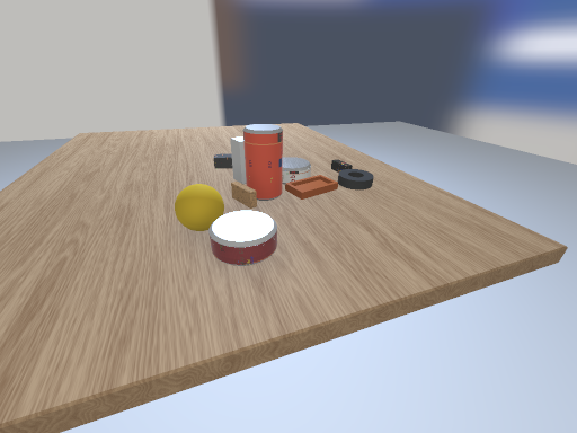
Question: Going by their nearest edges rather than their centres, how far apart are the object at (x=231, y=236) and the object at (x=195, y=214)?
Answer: Roughly 0.7 cm

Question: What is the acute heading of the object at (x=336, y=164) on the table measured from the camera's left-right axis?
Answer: Roughly 60°

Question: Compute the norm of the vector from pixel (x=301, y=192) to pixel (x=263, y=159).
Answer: Roughly 9.2 cm

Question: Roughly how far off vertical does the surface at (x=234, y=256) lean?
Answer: Roughly 0°

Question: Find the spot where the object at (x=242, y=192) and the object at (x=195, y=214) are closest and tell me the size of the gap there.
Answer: Roughly 5.5 cm

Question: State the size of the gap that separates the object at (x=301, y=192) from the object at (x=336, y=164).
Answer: Roughly 6.9 cm

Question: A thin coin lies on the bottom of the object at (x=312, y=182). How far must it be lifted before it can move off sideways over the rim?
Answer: Roughly 0.8 cm

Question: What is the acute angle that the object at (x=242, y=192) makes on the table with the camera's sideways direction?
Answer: Roughly 47°

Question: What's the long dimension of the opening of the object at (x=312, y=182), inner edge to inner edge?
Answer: Roughly 7.7 cm

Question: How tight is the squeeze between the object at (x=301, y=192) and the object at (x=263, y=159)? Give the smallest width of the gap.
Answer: Roughly 1.1 cm

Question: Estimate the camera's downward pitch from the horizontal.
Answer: Roughly 29°

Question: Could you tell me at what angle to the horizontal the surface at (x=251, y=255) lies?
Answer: Roughly 90°

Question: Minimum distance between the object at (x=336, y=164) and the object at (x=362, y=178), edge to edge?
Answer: Roughly 0.9 cm

